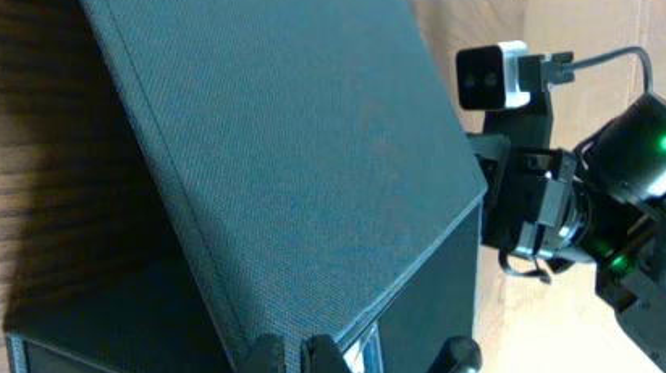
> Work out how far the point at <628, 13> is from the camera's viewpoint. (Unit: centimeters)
The point at <628, 13> has a depth from the camera of 87.1cm.
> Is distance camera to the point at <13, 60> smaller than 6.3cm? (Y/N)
N
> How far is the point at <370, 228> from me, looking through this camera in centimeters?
The z-distance from the camera to the point at <370, 228> is 15.3cm.
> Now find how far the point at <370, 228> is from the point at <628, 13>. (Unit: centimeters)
The point at <628, 13> and the point at <370, 228> sit about 90.3cm from each other.
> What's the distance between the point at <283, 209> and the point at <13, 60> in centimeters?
The estimated distance from the point at <13, 60> to the point at <283, 209> is 7.8cm.
